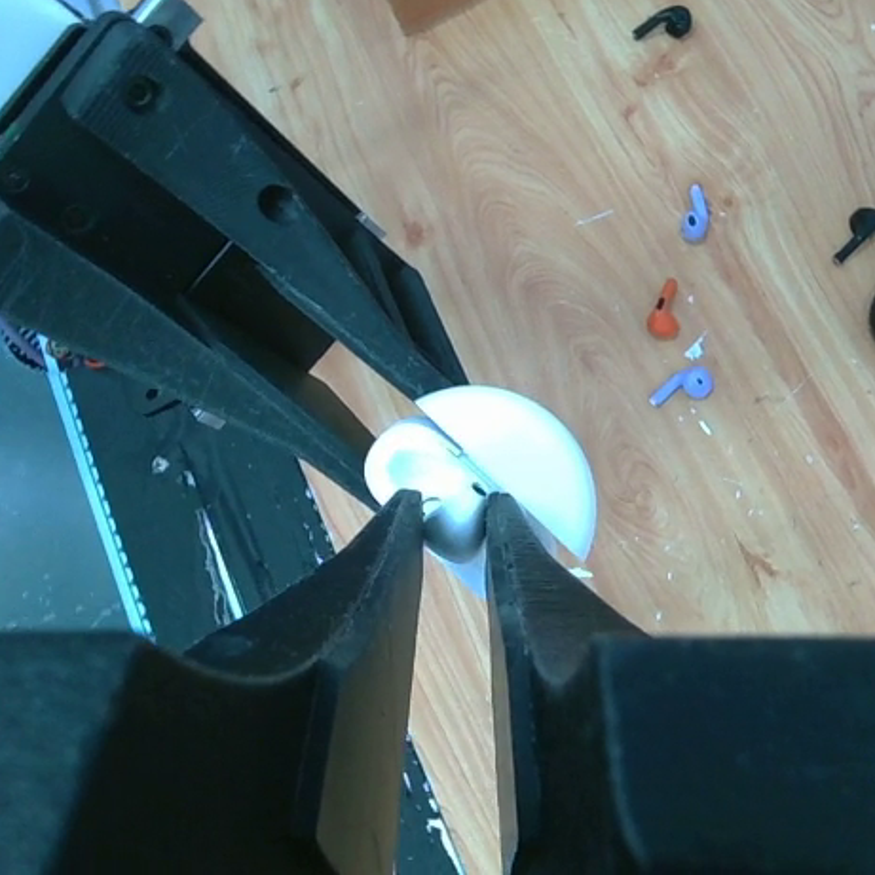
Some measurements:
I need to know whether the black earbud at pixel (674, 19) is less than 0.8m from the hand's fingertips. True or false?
true
